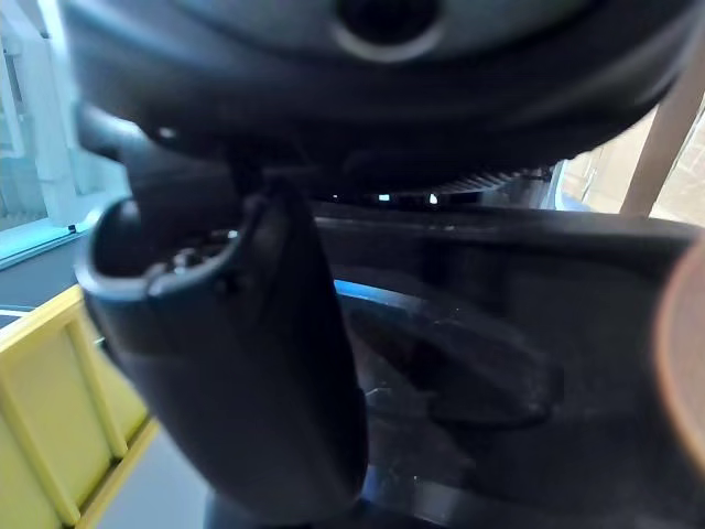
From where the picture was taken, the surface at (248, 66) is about 0.046 m away.
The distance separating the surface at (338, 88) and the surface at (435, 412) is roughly 0.085 m.
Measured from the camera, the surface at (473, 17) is 0.041 m away.
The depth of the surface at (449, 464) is 0.093 m.
